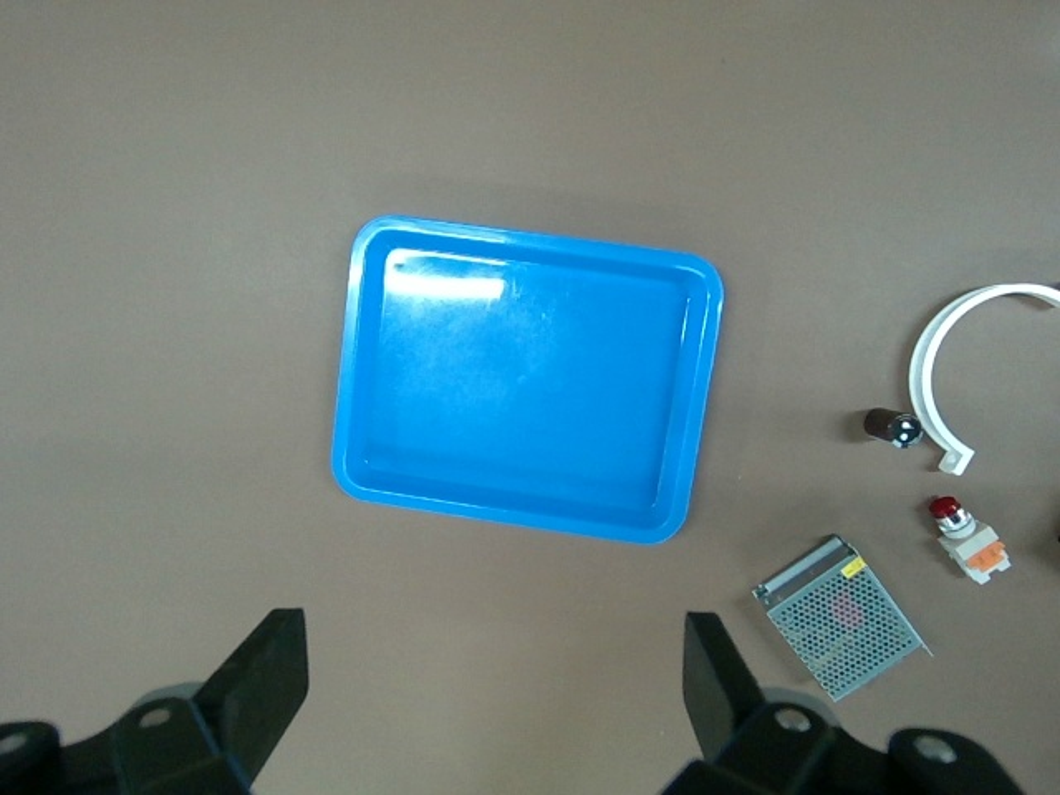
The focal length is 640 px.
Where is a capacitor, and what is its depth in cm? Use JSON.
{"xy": [890, 428], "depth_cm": 55.1}
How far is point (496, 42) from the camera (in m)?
0.571
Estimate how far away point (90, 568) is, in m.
0.657
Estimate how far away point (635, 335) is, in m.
0.597
